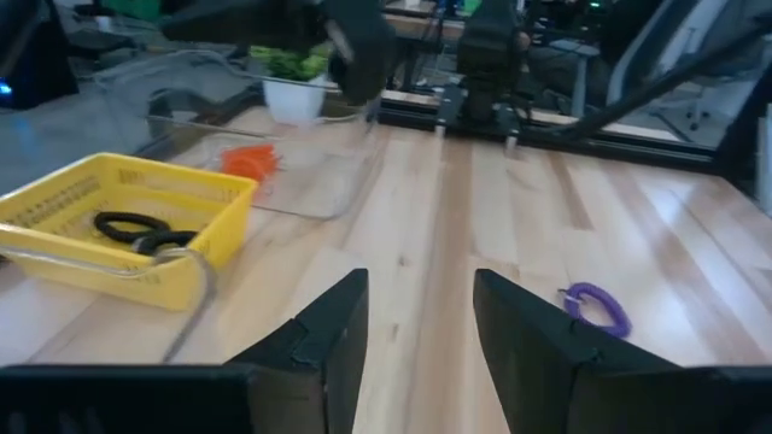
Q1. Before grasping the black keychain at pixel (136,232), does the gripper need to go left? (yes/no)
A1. yes

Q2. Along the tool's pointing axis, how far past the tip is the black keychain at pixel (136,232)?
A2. 22 centimetres

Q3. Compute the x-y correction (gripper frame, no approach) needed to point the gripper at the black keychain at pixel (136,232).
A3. 23 centimetres left; 7 centimetres down

